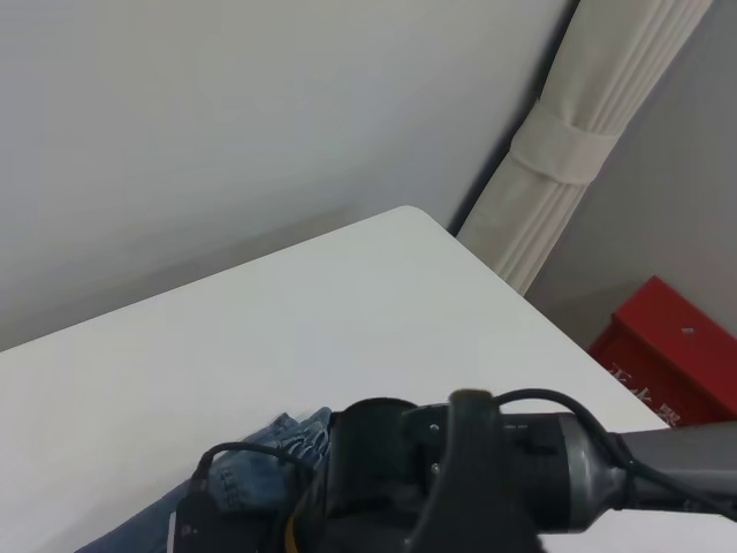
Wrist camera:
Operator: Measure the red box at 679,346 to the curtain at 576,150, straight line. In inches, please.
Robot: roughly 19.0 inches
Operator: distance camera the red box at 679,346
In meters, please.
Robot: roughly 1.442 meters
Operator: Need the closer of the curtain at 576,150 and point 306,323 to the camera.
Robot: point 306,323
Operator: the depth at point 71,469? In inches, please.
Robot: roughly 23.0 inches
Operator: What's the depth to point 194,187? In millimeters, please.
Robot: roughly 820 millimeters
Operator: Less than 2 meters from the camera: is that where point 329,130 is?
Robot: yes
